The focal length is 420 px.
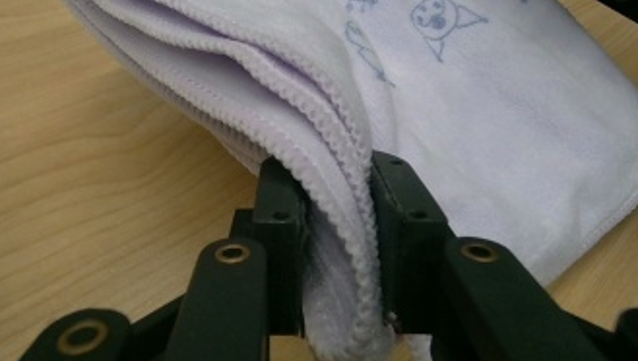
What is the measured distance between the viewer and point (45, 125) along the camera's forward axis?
0.18 m

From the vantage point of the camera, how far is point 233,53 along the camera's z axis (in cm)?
9.3

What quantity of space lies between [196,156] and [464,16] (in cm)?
12.4

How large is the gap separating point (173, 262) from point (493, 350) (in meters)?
0.12

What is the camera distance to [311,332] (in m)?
0.09

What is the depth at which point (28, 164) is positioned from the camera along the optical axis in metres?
0.17

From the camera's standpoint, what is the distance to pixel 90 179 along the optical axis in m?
0.17

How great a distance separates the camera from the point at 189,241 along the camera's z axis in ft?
0.53

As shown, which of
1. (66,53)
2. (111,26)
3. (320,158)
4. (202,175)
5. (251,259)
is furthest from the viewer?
(66,53)

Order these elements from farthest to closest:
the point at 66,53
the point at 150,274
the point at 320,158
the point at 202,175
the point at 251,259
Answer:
the point at 66,53
the point at 202,175
the point at 150,274
the point at 320,158
the point at 251,259

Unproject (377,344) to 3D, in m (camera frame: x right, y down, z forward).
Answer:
(0.012, 0.035, 0.091)

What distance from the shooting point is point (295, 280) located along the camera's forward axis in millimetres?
78

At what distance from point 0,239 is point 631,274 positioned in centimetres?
25.3

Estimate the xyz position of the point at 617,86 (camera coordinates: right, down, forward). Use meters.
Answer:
(0.121, -0.038, 0.177)

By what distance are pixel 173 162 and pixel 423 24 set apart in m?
0.12

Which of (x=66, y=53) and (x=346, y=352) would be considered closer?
(x=346, y=352)

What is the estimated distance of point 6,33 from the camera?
20.2 cm

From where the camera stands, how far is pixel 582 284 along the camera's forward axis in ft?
0.60

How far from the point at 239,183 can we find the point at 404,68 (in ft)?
0.27

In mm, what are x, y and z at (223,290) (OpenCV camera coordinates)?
(-14, 16, 62)

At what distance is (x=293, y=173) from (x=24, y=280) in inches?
4.64

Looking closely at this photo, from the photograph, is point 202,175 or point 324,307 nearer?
point 324,307

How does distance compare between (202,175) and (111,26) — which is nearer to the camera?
(111,26)
